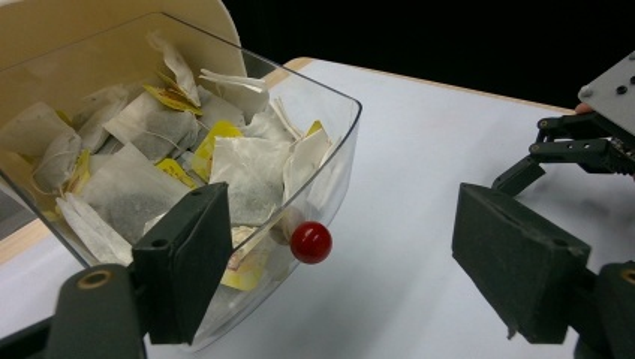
pixel of the small red knob	[312, 243]
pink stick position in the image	no pink stick visible
